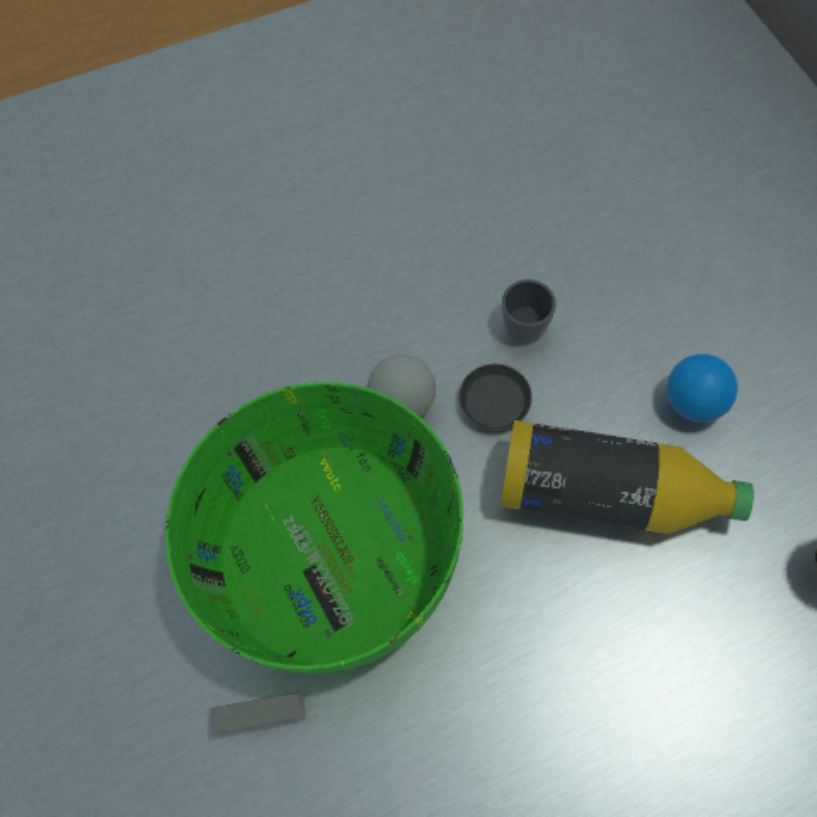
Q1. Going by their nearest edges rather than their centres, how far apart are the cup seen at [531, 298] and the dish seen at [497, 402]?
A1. 3cm

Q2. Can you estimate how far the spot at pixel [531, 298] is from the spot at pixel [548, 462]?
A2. 18cm

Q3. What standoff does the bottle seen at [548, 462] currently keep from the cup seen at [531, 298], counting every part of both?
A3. 9cm

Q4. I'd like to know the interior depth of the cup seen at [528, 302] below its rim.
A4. 3cm

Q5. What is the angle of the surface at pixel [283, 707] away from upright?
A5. 90°

